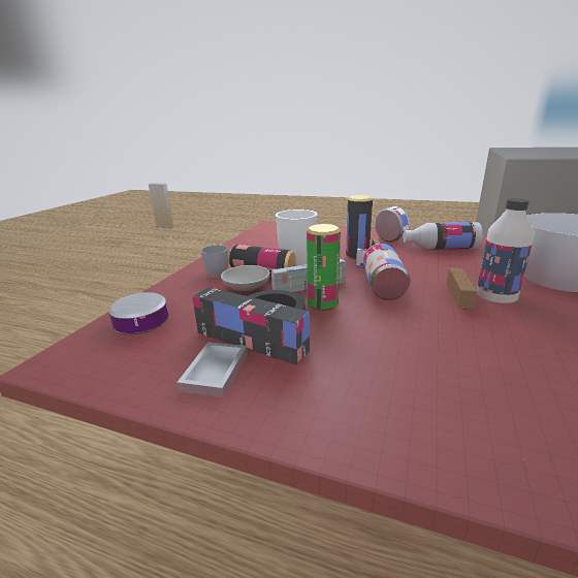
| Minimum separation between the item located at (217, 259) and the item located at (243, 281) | 2.8 cm |
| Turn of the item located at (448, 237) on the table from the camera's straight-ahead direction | 85 degrees |
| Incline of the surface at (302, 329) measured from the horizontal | 90 degrees |
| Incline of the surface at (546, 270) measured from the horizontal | 72 degrees |
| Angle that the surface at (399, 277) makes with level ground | 89 degrees |
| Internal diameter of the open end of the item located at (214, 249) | 5.2 cm |
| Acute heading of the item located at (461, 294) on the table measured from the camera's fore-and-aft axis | 12 degrees |
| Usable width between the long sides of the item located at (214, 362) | 4.4 cm |
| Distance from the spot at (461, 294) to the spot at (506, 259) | 8.9 cm |
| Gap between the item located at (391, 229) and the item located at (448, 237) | 1.2 cm |
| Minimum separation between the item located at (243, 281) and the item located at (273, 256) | 1.2 cm |
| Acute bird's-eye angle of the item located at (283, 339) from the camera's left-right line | 30 degrees |
